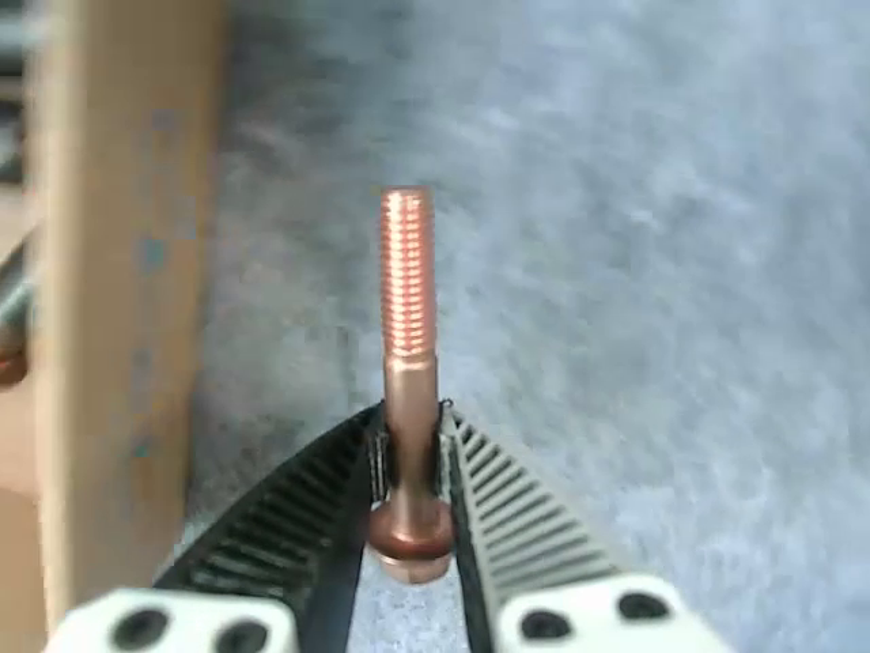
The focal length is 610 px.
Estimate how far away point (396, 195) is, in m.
0.107
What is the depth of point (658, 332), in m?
0.141
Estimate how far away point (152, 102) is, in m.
0.101
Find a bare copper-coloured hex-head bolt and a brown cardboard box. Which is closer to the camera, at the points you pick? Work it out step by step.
Bare copper-coloured hex-head bolt: at (412, 524), depth ≈ 12.2 cm
Brown cardboard box: at (125, 74), depth ≈ 9.2 cm
Comparison: 9.2 < 12.2
Closer: brown cardboard box
